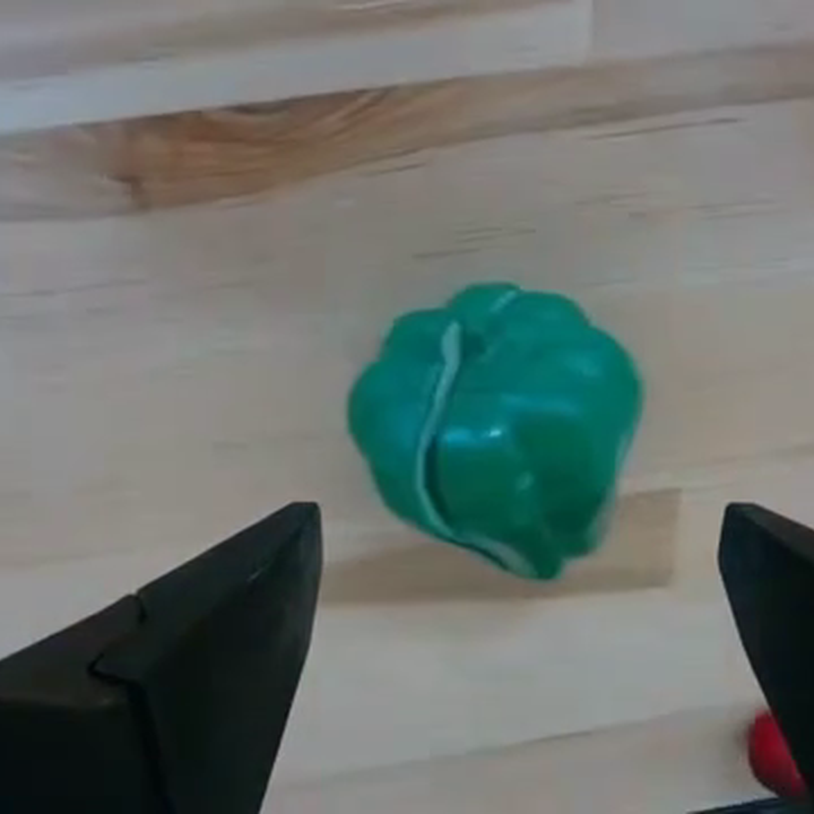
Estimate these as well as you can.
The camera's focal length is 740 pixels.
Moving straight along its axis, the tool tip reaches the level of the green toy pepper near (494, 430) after 0.5 inches.
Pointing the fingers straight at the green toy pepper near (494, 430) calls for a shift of 0.3 inches to the left and 0.5 inches up.
